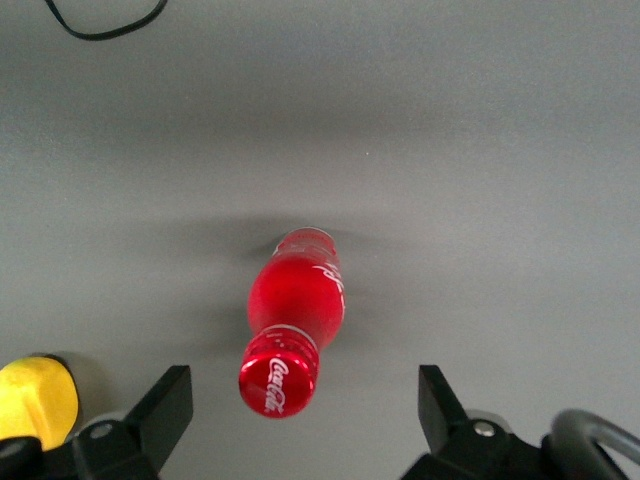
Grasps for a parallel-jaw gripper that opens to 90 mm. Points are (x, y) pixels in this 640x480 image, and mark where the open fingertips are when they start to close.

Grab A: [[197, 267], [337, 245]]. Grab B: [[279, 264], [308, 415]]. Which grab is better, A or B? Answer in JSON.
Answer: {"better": "B", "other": "misses"}

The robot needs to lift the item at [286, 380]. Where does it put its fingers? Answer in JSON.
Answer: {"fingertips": [[226, 332], [345, 356]]}

